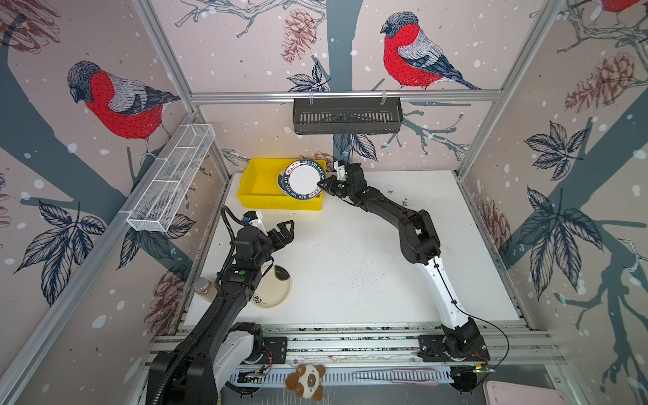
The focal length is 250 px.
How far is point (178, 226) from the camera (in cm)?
91.2
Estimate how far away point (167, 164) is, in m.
0.79
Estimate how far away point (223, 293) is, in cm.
54.5
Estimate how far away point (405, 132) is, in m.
1.12
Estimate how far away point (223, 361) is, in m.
0.52
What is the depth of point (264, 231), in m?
0.74
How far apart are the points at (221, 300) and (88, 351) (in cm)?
37.6
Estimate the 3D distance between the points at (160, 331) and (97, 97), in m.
0.71
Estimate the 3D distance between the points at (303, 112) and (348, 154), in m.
0.34
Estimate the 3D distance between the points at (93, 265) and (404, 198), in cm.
106.3
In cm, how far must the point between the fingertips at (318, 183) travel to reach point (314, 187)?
2.3
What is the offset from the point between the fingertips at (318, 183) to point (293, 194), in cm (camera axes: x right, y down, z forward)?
-10.4, 4.7, -0.9
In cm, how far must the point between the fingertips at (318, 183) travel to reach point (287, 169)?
14.7
